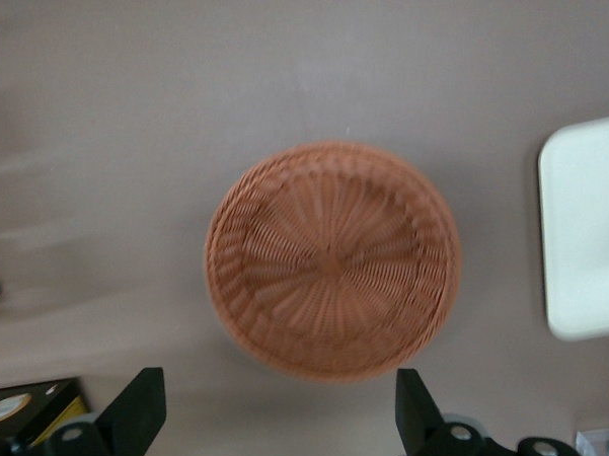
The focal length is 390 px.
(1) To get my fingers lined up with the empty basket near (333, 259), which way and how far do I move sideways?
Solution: 4.0 cm to the right
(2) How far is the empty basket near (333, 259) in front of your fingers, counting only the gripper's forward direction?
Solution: ~33.0 cm
